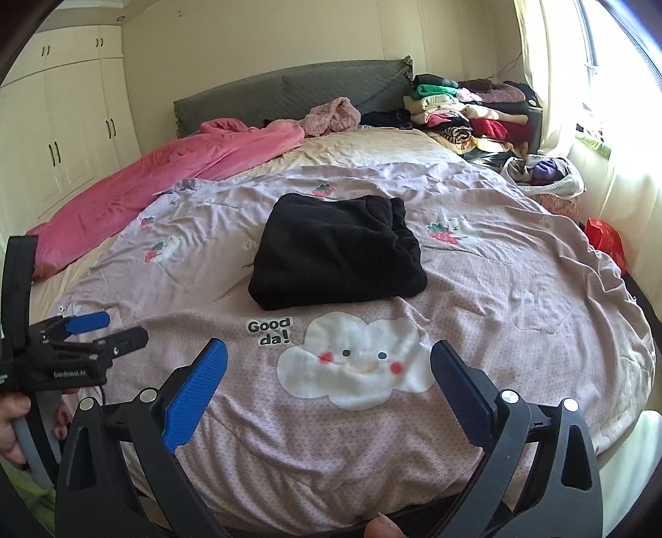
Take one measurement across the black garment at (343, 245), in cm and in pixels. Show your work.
Real size ≈ 19.2 cm
Edges: (256, 254), (417, 239)
Apparent size = √((417 - 256)² + (254 - 239)²) = 162 px
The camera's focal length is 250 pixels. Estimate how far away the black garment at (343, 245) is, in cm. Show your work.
Distance = focal length × real size / apparent size = 250 × 19.2 / 162 = 29.6 cm
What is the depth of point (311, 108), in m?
1.77
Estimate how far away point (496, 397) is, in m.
0.06
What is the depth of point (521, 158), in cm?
120.3
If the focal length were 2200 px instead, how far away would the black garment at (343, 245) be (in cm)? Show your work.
Distance = focal length × real size / apparent size = 2200 × 19.2 / 162 = 260.7 cm
